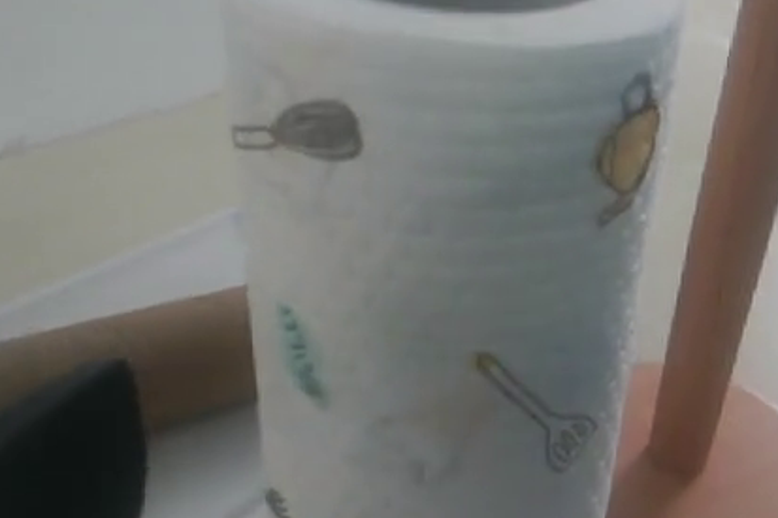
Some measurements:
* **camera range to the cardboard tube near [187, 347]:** 374 mm.
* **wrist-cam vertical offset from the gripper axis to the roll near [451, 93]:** 40 mm up.
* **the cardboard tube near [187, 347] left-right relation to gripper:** Left.
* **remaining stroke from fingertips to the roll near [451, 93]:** 32 mm.
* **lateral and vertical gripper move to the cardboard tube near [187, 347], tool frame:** 135 mm left, then 111 mm down.
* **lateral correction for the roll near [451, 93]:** Left.
